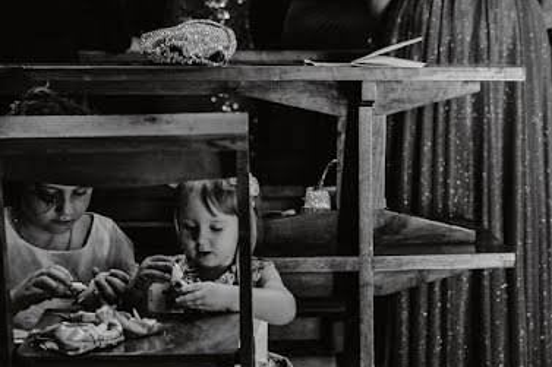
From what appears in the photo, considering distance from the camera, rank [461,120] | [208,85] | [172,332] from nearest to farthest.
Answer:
[172,332]
[208,85]
[461,120]

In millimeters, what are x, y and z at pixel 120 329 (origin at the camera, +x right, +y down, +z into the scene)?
(-303, 286, 2573)

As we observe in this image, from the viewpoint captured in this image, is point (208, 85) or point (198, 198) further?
point (208, 85)

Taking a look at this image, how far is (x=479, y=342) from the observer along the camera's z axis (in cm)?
415

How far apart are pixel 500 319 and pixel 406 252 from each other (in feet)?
2.16

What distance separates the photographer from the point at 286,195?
14.0 ft

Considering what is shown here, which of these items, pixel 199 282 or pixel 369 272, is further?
pixel 369 272

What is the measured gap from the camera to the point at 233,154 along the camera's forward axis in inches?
91.4

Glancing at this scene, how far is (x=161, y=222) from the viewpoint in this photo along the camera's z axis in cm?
409

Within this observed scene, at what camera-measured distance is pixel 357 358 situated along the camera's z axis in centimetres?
351

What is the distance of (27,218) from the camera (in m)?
3.00

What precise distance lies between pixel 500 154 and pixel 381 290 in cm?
72

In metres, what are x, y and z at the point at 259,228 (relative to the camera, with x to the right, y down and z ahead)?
(-0.04, 0.12, 3.38)

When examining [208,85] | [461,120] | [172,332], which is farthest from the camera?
[461,120]

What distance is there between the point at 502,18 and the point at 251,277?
6.42 feet

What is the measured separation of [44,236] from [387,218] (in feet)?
3.61

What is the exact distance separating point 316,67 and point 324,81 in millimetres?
103

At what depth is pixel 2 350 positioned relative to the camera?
2461mm

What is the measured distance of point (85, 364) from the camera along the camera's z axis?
2.43 metres

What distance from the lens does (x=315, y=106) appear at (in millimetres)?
3489

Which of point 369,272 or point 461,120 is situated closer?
point 369,272

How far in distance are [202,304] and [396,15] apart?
1.89 m

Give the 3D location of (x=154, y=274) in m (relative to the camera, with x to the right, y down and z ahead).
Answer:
(-0.25, 0.19, 2.71)
